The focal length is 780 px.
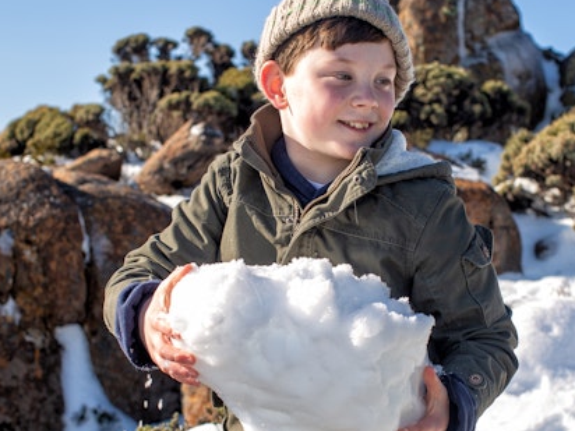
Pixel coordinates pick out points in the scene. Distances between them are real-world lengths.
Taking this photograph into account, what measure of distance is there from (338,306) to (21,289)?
14.2 ft

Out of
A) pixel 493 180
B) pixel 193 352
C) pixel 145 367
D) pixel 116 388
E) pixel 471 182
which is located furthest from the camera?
pixel 493 180

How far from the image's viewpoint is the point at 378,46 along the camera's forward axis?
191 centimetres

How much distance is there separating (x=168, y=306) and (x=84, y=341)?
4211 millimetres

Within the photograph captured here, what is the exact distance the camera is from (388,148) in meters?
1.91

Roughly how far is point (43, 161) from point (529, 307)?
9.47m

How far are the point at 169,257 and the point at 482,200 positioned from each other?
7.81m

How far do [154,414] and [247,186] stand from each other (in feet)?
13.3

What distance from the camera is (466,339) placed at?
174 cm

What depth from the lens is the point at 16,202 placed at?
5.39 m

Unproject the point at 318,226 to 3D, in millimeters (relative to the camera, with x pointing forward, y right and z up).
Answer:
(1842, 74, -26)

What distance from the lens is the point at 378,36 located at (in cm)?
192

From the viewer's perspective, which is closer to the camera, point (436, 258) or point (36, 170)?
point (436, 258)

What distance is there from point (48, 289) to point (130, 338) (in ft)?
12.9

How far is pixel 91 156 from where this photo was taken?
10915mm

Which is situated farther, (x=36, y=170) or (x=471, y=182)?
(x=471, y=182)

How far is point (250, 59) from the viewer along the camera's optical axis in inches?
817

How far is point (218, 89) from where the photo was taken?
15826 millimetres

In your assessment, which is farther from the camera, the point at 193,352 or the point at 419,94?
the point at 419,94

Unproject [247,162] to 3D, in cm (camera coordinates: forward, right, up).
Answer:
(198, -10, 13)

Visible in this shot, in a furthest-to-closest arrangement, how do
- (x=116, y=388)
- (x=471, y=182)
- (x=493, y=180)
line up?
(x=493, y=180)
(x=471, y=182)
(x=116, y=388)

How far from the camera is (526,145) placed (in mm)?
12448

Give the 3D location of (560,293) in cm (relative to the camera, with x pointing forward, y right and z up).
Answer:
(749, 265, -76)
